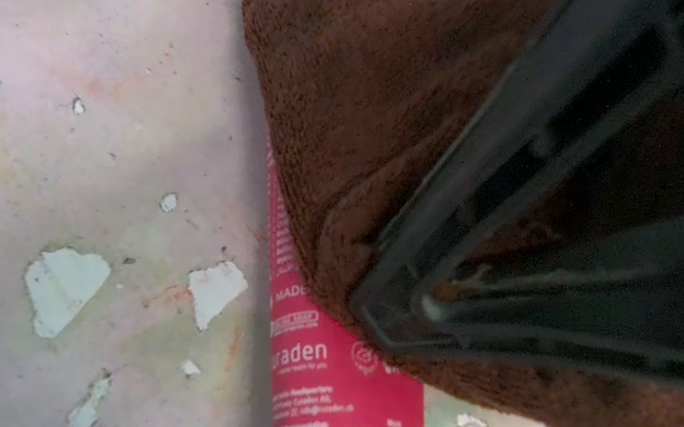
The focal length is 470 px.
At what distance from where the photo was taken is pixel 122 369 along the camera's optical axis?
0.104m

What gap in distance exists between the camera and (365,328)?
0.088 m

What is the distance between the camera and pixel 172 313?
0.109 m

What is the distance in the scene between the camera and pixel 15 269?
0.110 metres

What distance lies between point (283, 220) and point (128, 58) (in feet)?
0.215

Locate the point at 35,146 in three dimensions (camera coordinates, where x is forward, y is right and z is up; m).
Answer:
(0.122, -0.077, 0.015)

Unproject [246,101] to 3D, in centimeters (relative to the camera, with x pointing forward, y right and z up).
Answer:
(13.4, -2.6, 2.7)

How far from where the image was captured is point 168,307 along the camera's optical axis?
4.33 inches

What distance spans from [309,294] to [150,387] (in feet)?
0.139

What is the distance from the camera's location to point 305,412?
0.290 feet

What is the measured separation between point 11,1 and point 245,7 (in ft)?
0.210

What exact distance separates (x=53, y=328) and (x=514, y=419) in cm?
11.0

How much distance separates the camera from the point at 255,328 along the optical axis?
11.0 cm

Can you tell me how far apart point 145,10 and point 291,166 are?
0.235 feet

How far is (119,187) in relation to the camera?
4.73 inches

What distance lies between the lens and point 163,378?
10.4 cm

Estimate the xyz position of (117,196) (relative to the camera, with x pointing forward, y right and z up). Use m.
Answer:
(0.119, -0.056, 0.003)
